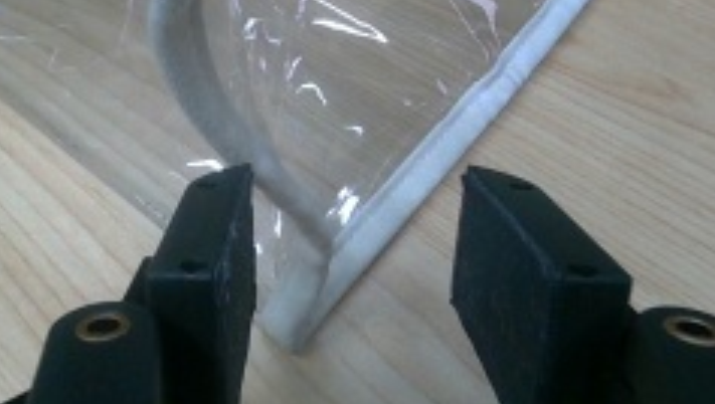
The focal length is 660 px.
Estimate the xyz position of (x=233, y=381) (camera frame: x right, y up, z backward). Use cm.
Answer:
(-1.6, -2.2, -8.1)

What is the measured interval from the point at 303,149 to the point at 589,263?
11.5cm

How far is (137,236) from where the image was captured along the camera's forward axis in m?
0.163

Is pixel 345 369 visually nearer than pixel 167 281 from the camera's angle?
No

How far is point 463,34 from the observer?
21.4 cm

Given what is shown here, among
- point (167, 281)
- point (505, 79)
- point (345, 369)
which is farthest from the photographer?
point (505, 79)

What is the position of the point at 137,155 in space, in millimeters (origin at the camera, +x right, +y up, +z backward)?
(-62, 13, -178)

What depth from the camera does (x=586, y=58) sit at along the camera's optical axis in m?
0.211

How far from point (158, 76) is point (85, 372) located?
150mm

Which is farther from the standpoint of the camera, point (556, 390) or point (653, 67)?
point (653, 67)

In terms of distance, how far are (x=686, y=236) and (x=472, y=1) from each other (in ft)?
0.332

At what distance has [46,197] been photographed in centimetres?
16.8

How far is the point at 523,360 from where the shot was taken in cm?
8.2

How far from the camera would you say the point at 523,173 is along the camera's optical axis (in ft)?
0.600

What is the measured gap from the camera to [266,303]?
0.487ft

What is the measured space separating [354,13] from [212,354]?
165 mm

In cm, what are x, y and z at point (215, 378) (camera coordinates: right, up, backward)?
(-1.6, -2.0, -7.5)

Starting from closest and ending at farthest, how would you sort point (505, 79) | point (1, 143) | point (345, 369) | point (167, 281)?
point (167, 281)
point (345, 369)
point (1, 143)
point (505, 79)

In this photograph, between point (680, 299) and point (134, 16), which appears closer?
point (680, 299)

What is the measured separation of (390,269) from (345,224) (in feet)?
0.053

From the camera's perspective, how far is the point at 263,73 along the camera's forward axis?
19.9cm

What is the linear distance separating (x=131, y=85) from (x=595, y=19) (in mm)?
151

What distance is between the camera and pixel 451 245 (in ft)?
0.551
